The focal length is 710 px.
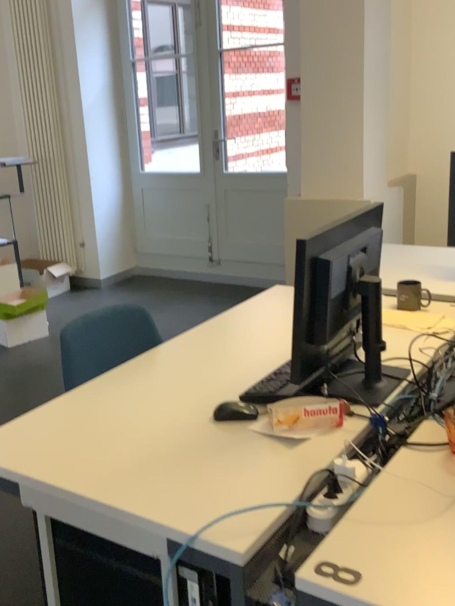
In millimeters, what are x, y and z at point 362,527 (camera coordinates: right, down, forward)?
(243, 407, 1308)

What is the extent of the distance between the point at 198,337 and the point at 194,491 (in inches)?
37.5

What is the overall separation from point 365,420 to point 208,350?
666 mm

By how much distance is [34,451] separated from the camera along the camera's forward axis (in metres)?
1.64

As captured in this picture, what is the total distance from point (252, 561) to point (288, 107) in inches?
110

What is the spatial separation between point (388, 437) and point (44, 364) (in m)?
2.89

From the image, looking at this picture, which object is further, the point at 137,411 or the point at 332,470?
the point at 137,411

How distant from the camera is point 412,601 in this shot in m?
1.12

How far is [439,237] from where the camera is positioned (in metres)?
4.19

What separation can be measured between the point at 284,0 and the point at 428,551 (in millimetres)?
2930

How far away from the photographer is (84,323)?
225 centimetres

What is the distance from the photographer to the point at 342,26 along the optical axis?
342 centimetres

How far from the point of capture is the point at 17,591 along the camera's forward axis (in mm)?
2271

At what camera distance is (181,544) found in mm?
1326

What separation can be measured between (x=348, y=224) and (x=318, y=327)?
12.2 inches

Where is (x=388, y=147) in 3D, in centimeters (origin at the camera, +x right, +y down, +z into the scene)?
(97, -94, 435)

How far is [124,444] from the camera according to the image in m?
1.66

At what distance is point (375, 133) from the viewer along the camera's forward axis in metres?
3.47

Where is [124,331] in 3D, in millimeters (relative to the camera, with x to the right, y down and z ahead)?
(-328, 89, 2264)
